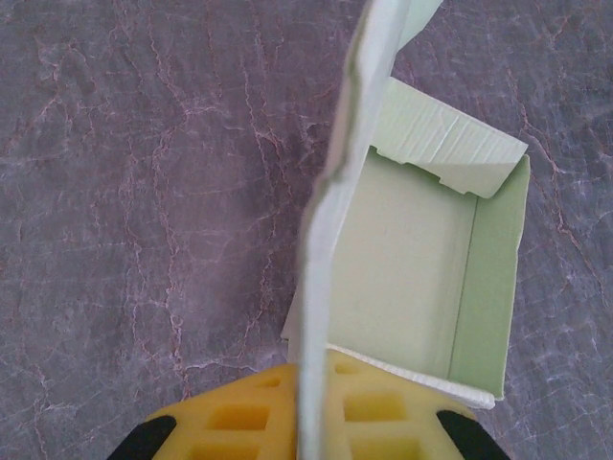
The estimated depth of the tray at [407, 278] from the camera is 223 mm.
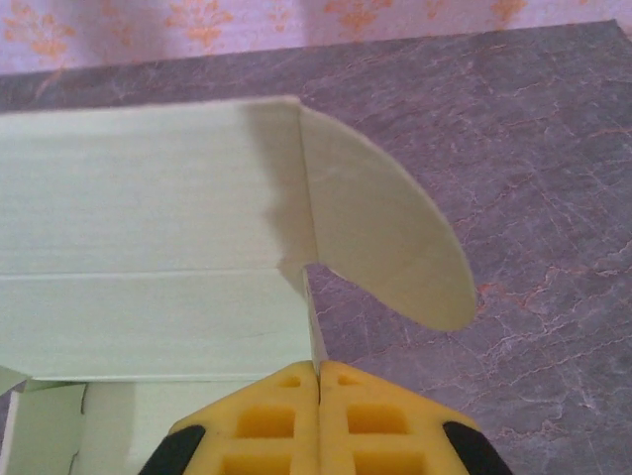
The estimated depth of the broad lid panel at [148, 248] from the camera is 86 mm.
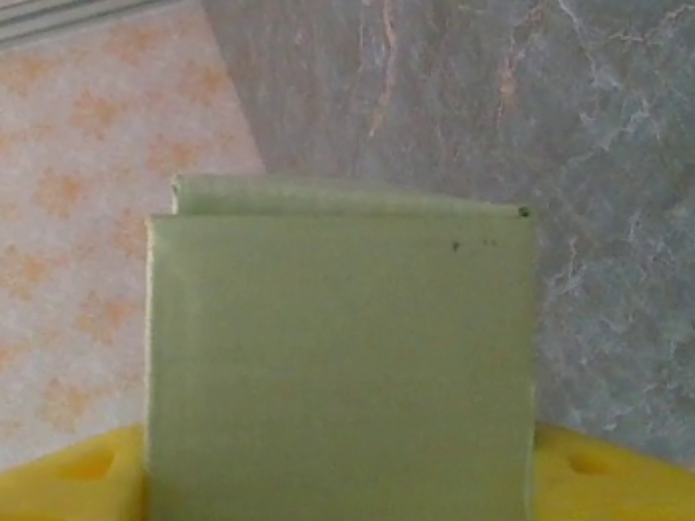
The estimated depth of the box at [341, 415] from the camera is 80 mm.
